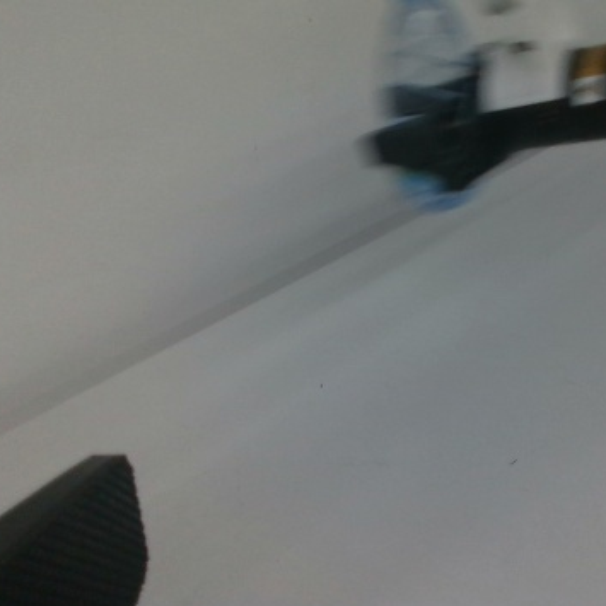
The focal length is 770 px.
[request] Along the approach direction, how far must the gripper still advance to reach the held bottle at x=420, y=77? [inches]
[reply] 15.2 inches.
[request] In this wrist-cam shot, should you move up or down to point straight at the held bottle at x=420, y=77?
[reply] Up.
